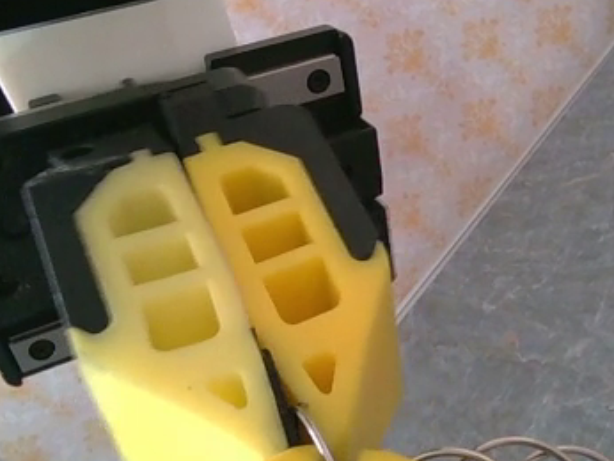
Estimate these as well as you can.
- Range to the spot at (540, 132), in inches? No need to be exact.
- 30 in.
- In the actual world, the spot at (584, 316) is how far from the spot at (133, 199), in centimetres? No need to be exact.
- 49 cm.
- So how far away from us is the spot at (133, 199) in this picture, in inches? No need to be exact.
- 5 in.
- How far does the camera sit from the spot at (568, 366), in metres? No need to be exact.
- 0.52 m.
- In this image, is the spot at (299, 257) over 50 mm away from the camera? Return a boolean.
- True
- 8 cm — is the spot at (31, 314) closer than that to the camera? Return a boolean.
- False
